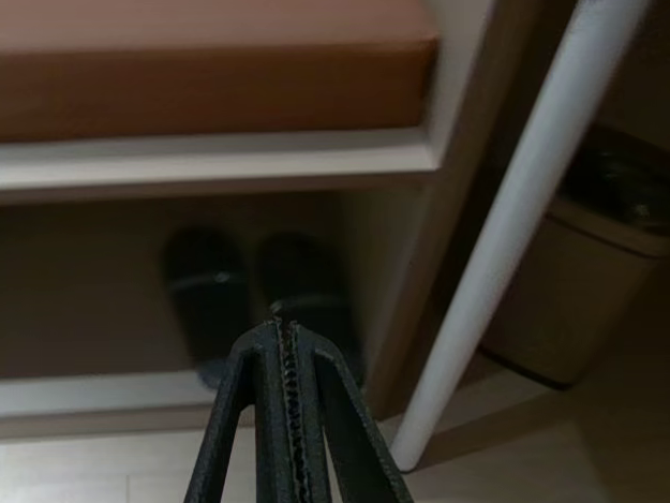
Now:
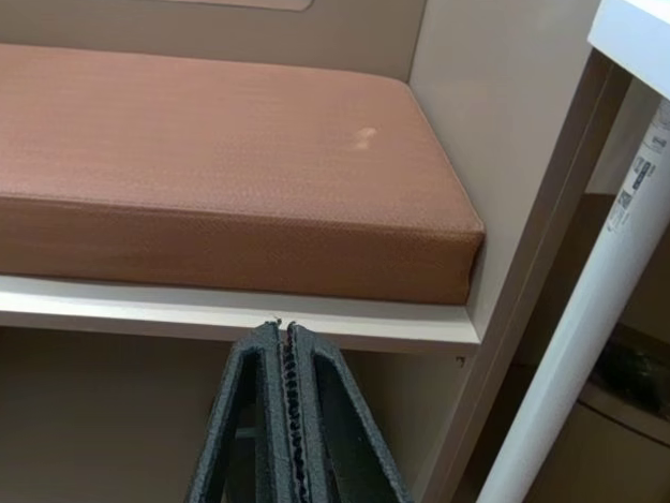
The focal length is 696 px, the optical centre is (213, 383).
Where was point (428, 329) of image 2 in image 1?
[382, 159]
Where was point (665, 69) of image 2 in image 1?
out of view
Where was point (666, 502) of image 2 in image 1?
[627, 307]
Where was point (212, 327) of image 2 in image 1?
[148, 183]
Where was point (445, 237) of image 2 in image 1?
[395, 49]
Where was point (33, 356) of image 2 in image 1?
out of view
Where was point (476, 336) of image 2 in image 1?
[433, 161]
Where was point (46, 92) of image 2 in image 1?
out of view
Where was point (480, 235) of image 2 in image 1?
[434, 43]
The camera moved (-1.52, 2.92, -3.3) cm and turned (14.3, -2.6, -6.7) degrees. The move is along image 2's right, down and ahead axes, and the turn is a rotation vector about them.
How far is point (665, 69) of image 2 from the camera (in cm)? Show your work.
In image 1: out of view, so can't triangulate
Depth by eye ≈ 39.4 cm
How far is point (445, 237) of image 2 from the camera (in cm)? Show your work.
In image 1: (395, 49)
Lens distortion: small
Corrected for the turn = (395, 49) rotated by (-14.3, 2.6, 6.7) degrees = (439, 263)
Parallax in y = 263 - 237 = 26 px
Pixels from centre = 263 - 383 = -120 px
Depth = (focal length * move down - pixels from centre * move ahead) / parallax = (696 * 2.92 - (-120) * (-3.3)) / 26 = (2032.32 - 396) / 26 = 1636.32 / 26 = 62.9 cm
